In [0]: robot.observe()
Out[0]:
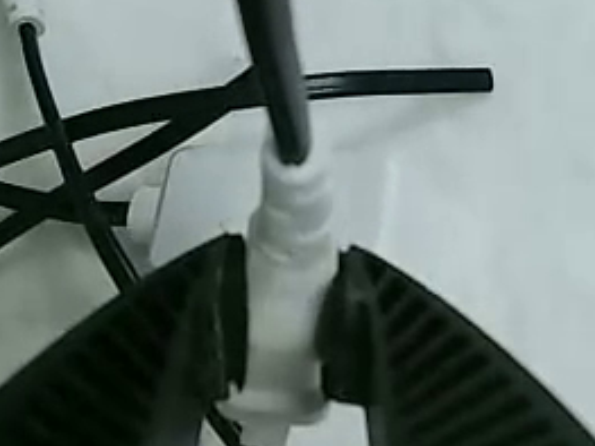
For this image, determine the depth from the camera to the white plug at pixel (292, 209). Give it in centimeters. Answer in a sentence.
The distance between the lens and the white plug at pixel (292, 209) is 12.4 centimetres.

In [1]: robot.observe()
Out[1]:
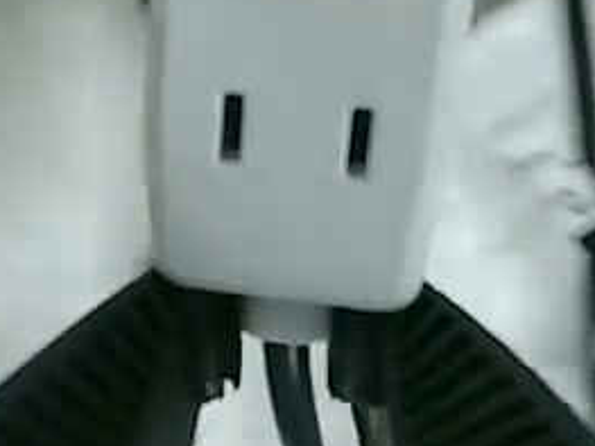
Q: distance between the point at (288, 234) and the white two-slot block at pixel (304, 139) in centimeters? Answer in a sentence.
distance from the point at (288, 234) to the white two-slot block at pixel (304, 139) is roughly 1.2 centimetres

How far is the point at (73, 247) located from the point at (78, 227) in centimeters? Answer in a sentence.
A string stretched from the point at (73, 247) to the point at (78, 227) would measure 0.4 centimetres.

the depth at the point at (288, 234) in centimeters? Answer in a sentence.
The depth at the point at (288, 234) is 11.2 centimetres.

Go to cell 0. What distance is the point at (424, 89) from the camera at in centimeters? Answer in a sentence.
The point at (424, 89) has a depth from the camera of 21.1 centimetres.

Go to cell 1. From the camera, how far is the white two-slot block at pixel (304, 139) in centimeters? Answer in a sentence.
The white two-slot block at pixel (304, 139) has a depth from the camera of 10.5 centimetres.

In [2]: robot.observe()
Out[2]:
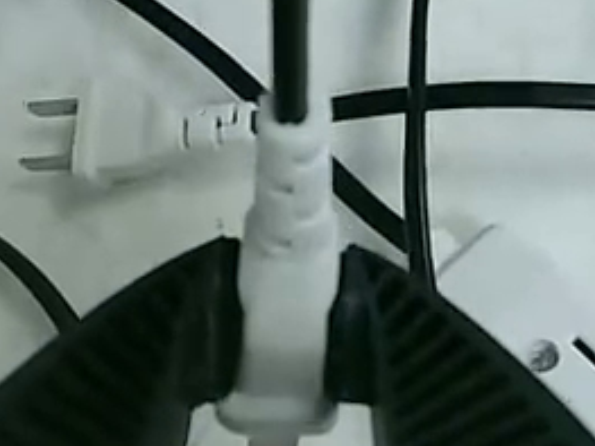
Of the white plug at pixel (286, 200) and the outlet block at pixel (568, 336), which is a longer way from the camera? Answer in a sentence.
For the white plug at pixel (286, 200) versus the outlet block at pixel (568, 336), the deeper object is the outlet block.

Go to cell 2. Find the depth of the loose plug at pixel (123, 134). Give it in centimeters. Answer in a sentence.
The loose plug at pixel (123, 134) is at a depth of 21.6 centimetres.

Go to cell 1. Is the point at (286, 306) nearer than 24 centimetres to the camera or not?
yes

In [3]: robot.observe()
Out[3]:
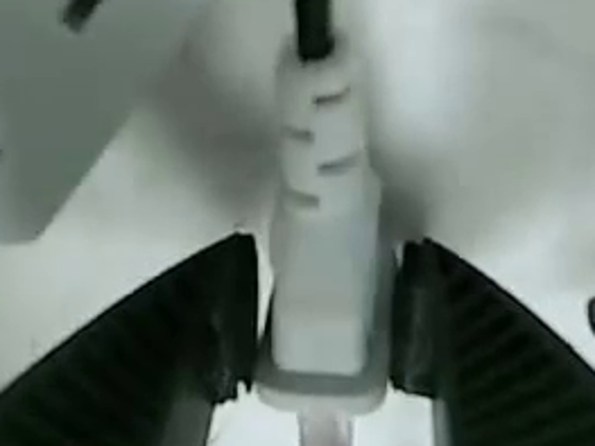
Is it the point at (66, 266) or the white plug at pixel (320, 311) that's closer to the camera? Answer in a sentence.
Between the point at (66, 266) and the white plug at pixel (320, 311), the lens is nearest to the white plug at pixel (320, 311).

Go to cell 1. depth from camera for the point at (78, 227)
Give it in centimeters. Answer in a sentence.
In camera coordinates, the point at (78, 227) has a depth of 17.0 centimetres.

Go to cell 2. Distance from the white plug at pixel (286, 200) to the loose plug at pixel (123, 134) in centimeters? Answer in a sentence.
The real-world distance between the loose plug at pixel (123, 134) and the white plug at pixel (286, 200) is approximately 11.0 centimetres.

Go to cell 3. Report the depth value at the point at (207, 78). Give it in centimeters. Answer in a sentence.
The point at (207, 78) is at a depth of 11.7 centimetres.

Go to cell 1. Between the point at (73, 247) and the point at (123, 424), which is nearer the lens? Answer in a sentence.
In the depth comparison of the point at (123, 424) and the point at (73, 247), the closer one is the point at (123, 424).

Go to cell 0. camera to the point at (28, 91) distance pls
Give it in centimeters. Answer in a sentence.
The camera's distance to the point at (28, 91) comes out to 23.5 centimetres.

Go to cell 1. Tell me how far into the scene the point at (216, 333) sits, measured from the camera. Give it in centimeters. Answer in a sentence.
The depth at the point at (216, 333) is 12.1 centimetres.

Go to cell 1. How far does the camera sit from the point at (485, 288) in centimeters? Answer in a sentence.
In camera coordinates, the point at (485, 288) has a depth of 18.5 centimetres.

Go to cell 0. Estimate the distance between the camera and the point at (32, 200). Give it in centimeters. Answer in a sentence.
Along the camera's viewing axis, the point at (32, 200) is 21.9 centimetres out.

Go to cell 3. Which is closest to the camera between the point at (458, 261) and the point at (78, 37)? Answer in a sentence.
Weighing the point at (458, 261) against the point at (78, 37) for camera distance, the nearer is the point at (78, 37).

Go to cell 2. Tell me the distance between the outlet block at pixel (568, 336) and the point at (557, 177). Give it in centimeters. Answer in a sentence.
In the real scene, the outlet block at pixel (568, 336) and the point at (557, 177) are separated by 4.2 centimetres, point to point.

